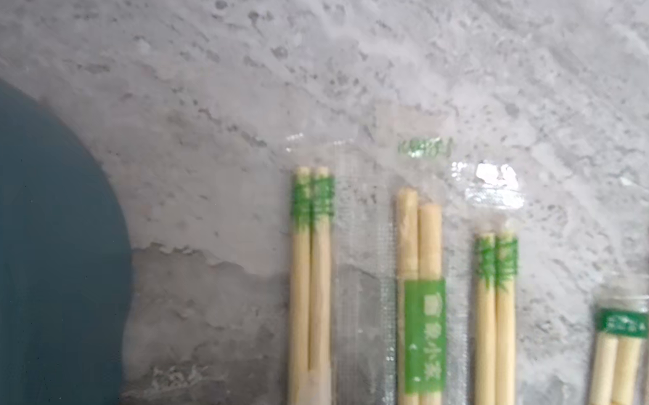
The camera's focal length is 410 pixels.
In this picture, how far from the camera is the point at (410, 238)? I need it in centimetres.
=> 10.2 cm
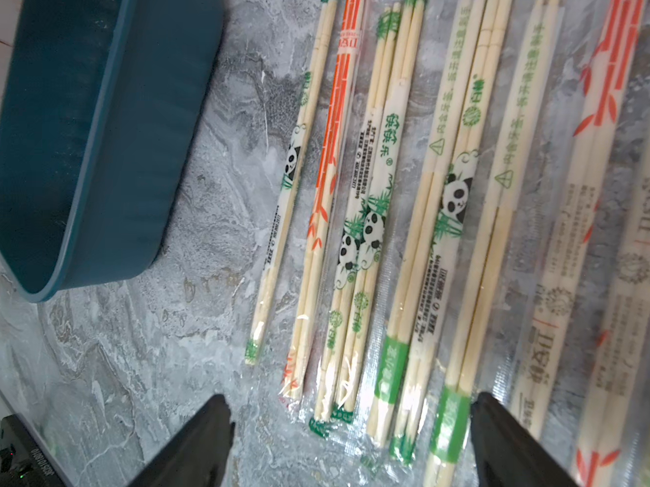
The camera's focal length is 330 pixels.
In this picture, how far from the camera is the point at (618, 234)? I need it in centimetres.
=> 10.8 cm
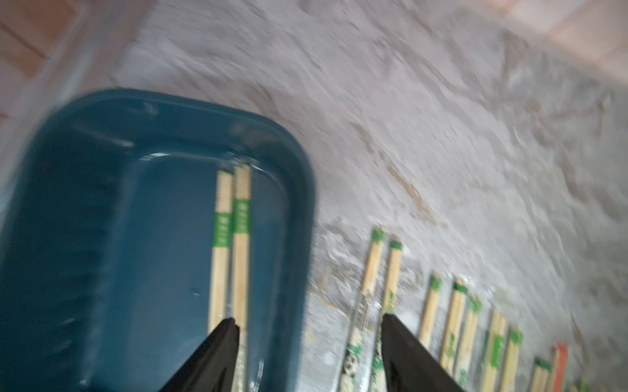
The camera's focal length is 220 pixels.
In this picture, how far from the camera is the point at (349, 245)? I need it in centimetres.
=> 19.6 cm
